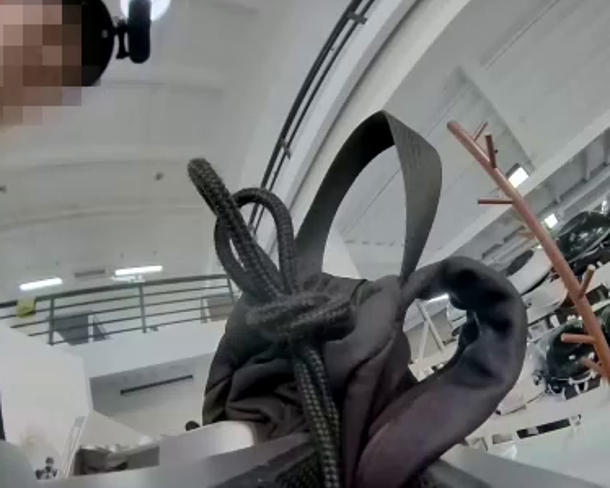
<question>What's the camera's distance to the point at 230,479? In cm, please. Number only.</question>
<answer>5.3</answer>
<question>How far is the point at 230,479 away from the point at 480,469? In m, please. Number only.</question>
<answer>0.078</answer>
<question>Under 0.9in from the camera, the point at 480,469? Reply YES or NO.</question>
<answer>NO</answer>
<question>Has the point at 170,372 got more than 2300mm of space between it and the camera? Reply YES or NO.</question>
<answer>YES</answer>
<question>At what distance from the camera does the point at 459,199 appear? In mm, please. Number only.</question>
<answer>2614</answer>
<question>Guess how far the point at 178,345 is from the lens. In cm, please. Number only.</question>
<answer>331.1</answer>
